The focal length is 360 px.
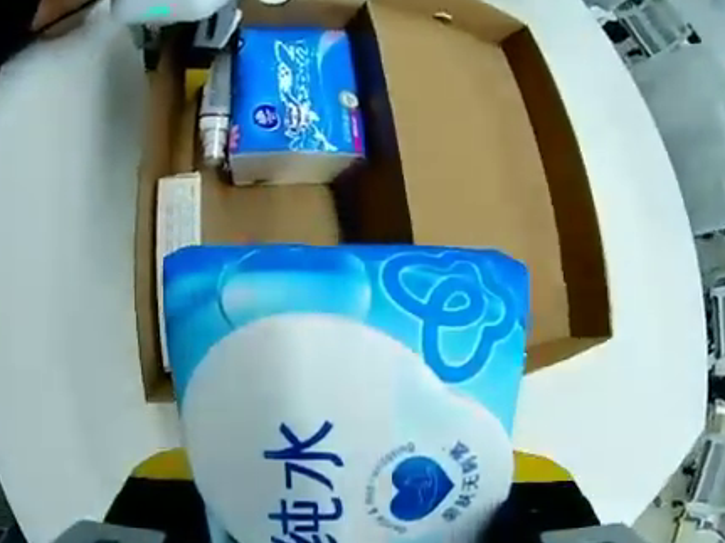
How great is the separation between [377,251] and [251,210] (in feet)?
0.72

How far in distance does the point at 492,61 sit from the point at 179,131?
0.943 ft

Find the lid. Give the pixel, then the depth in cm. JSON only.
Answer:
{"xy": [481, 168], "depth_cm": 24.0}

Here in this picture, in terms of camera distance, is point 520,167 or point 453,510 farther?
point 520,167

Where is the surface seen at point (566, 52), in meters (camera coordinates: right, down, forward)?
(0.374, -0.398, 0.474)

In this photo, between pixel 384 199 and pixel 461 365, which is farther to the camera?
pixel 384 199

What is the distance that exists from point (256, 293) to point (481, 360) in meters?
0.05

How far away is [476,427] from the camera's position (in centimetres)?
6.6

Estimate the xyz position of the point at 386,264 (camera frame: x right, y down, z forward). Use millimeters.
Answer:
(5, -1, 74)

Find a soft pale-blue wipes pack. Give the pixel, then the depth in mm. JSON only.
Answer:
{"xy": [345, 437], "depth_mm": 61}

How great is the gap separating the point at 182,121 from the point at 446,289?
0.28m

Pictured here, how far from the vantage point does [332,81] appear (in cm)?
24.4

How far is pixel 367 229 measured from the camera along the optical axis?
265 mm

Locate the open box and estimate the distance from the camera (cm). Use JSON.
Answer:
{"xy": [276, 210], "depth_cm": 27.6}

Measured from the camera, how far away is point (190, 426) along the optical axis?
60 mm

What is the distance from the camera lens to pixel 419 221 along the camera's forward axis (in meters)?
0.21

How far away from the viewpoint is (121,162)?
0.24 m

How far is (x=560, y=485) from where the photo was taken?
0.228 ft

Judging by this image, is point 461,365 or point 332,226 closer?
point 461,365

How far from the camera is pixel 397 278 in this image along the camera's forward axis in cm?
7.3
